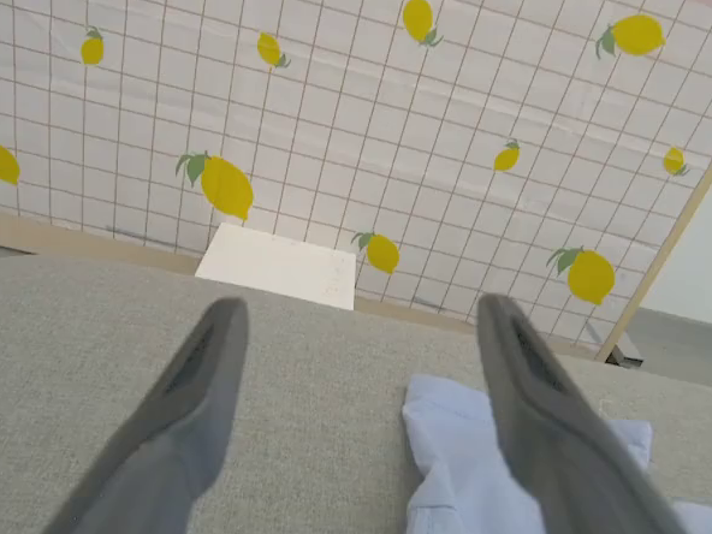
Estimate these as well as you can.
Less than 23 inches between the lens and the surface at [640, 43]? No
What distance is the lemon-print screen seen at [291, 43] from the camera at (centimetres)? 73.0 centimetres
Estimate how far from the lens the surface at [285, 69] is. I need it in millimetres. 745 millimetres
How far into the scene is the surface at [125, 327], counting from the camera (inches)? 12.9 inches
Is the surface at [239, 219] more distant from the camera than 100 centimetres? No
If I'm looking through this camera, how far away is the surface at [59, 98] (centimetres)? 76.2 centimetres
